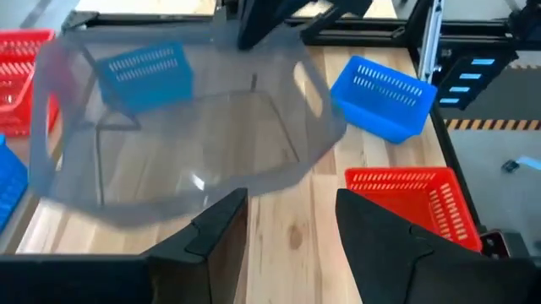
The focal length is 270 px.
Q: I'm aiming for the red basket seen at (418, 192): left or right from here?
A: Right
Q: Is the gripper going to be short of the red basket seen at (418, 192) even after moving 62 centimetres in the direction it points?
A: No
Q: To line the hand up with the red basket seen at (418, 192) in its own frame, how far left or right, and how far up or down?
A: 21.5 centimetres to the right; 14.6 centimetres down
